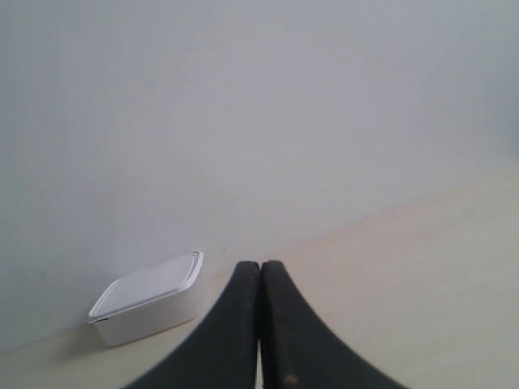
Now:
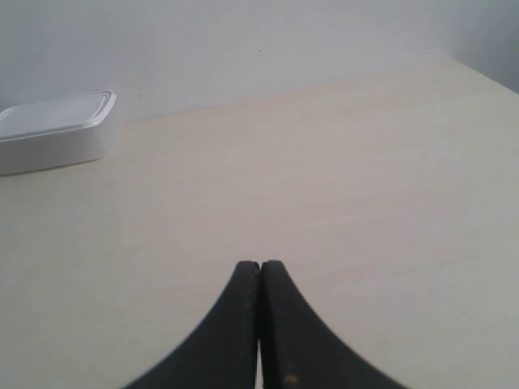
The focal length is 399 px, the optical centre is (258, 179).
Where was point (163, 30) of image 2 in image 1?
[237, 191]
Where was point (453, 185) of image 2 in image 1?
out of view
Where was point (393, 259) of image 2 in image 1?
out of view
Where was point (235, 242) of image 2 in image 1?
out of view
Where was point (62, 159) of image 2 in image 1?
[162, 323]
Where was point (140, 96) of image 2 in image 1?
[224, 250]
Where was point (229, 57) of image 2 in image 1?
[297, 202]
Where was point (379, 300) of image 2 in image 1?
out of view
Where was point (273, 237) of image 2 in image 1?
out of view
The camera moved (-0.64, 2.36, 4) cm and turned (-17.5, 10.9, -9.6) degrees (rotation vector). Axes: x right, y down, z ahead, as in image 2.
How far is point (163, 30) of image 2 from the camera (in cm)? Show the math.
Match in image 1: (237, 191)
Lens distortion: small
Corrected for the turn = (237, 191) rotated by (17.5, -10.9, 9.6) degrees = (165, 54)
Parallax in y = 54 - 30 = 24 px
Pixels from centre = 54 - 179 = -125 px
Depth = (focal length · move down - pixels from centre · move ahead) / parallax = (399 · 2.36 - (-125) · 4) / 24 = (941.64 - (-500)) / 24 = 1441.64 / 24 = 60.1 cm
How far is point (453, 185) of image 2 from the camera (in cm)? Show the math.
Match in image 1: out of view, so can't triangulate
Depth by eye ≈ 42.3 cm
